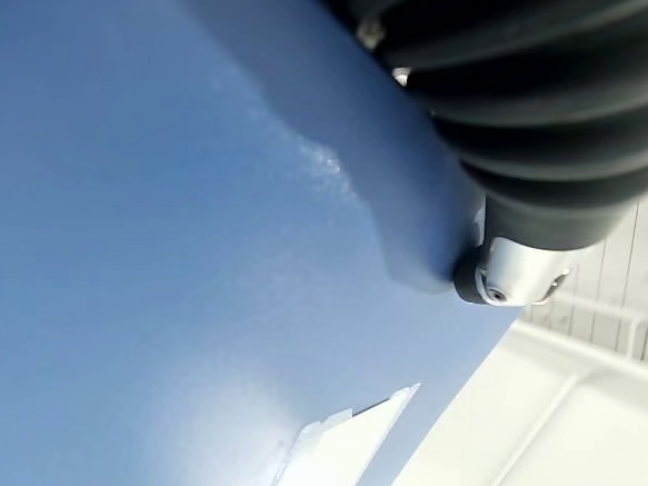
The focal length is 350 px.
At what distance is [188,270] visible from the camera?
6.2 centimetres

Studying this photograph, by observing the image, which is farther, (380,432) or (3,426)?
(380,432)

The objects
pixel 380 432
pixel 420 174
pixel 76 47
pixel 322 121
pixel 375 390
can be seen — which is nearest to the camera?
pixel 76 47

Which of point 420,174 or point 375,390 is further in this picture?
point 375,390

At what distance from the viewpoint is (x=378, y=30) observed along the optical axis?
0.06 metres

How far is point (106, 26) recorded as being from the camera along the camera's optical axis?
0.04 m

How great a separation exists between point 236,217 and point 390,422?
0.419 feet

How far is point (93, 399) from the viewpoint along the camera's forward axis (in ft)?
0.20

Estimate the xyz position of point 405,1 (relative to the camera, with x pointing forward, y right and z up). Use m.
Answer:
(0.059, 0.013, 0.039)

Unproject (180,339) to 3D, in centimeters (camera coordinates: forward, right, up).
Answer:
(6.7, -2.8, -1.9)

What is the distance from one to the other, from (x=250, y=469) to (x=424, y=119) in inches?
4.45

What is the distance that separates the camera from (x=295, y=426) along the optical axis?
0.10 meters

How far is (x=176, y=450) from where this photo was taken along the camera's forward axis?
79 mm

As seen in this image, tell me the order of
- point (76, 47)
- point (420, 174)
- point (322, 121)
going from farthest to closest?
point (420, 174) → point (322, 121) → point (76, 47)

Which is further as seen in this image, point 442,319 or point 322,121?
point 442,319

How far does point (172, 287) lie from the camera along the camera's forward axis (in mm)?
62

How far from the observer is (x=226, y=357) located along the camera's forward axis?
7.5 centimetres

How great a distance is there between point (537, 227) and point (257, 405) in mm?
83

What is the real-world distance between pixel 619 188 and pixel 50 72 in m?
0.09

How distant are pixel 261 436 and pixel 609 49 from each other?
0.11 m

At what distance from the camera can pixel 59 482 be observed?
0.07m

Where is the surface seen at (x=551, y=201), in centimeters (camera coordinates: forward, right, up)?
(7.4, 4.8, 0.9)

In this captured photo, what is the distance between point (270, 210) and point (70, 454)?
0.196 ft
